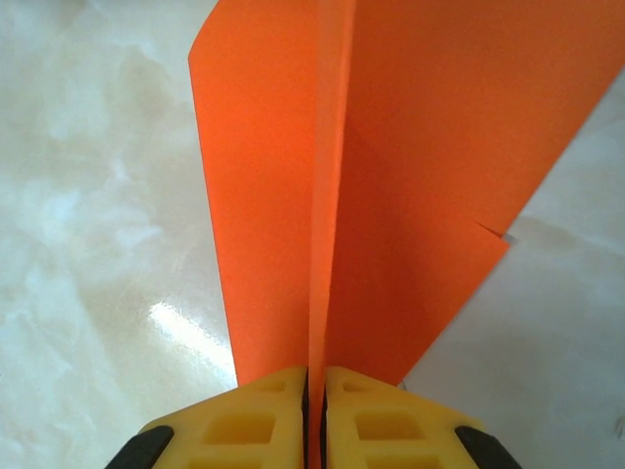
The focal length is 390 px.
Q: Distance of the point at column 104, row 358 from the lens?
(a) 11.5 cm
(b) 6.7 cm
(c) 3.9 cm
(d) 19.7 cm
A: (a)
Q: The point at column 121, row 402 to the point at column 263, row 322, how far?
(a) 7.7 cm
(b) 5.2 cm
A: (b)
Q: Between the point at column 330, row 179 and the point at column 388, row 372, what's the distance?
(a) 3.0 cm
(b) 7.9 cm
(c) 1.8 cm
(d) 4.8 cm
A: (d)
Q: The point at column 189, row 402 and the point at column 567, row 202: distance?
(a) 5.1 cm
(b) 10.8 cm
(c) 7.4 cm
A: (b)
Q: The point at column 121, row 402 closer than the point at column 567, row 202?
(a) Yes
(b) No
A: (b)
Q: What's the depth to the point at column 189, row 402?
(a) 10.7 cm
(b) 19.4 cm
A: (a)
